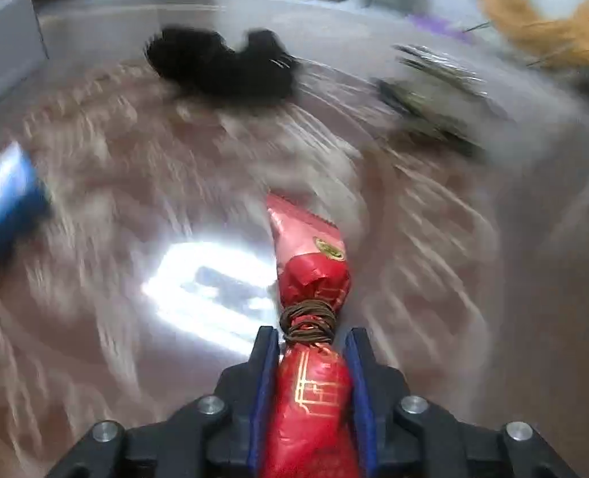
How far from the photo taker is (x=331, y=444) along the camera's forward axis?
0.080m

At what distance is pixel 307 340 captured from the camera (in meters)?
0.105

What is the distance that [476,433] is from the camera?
65 millimetres

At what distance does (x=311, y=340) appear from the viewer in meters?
0.105

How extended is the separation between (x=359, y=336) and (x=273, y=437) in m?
0.043

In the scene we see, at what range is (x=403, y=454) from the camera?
63mm

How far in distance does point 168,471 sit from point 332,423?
4.6cm

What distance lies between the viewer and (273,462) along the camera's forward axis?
0.075 meters

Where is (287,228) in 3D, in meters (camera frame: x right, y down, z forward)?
(-0.003, -0.004, 0.127)

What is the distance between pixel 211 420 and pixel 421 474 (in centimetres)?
4.7

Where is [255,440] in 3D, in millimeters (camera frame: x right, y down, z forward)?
(-9, 45, 69)

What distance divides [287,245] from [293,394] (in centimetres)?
5.2

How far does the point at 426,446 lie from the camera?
0.060 m

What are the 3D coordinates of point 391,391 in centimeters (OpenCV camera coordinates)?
(2.5, 4.0, 8.3)

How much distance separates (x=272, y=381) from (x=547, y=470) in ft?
0.248

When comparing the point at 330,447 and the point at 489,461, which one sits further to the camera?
the point at 330,447

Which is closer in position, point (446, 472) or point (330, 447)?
point (446, 472)

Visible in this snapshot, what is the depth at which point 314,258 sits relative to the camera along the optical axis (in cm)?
11.7

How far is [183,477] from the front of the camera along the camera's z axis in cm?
5.5
